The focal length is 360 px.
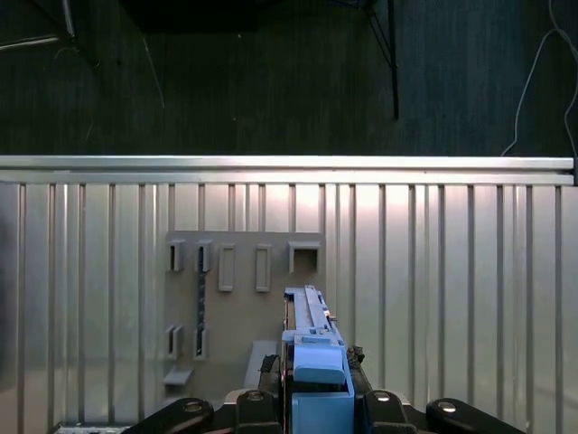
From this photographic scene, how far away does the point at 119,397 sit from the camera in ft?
1.53

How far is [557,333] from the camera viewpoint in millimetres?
474

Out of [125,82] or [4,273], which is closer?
[4,273]

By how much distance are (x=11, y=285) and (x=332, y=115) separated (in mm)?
1080

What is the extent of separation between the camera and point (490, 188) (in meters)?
0.47

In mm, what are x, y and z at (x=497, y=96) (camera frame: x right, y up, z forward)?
(764, 459, 1300)

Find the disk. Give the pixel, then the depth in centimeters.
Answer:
(311, 348), 12.9 centimeters

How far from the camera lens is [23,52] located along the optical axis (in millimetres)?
1279

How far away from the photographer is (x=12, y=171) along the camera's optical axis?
1.546ft

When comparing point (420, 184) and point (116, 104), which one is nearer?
point (420, 184)

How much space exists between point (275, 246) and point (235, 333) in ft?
0.40

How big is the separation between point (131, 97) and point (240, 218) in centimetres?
106.1

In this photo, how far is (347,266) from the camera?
47.2cm

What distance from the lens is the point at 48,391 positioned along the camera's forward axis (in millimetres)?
464

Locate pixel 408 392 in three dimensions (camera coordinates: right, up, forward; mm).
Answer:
(159, -228, 471)

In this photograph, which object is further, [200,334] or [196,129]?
[196,129]

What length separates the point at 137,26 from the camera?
4.157 feet

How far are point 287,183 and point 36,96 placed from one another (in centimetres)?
128.4
